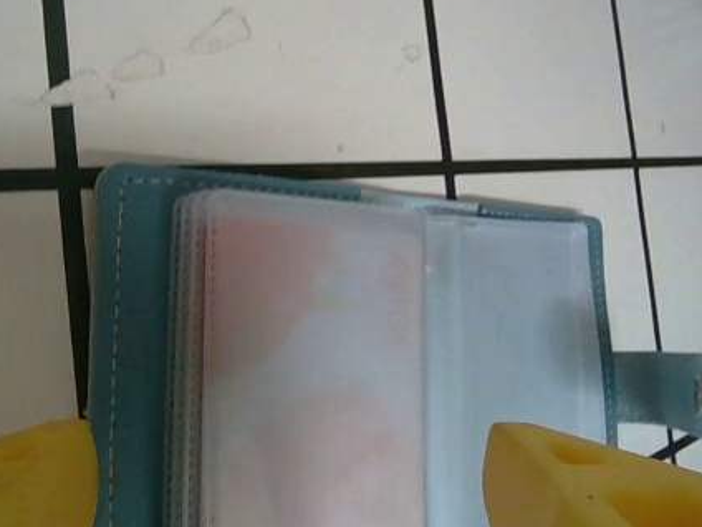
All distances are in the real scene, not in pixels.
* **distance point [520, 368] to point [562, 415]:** 2.5 cm
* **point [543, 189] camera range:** 20.1 cm
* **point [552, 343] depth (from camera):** 19.1 cm
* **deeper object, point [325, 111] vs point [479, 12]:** point [479, 12]
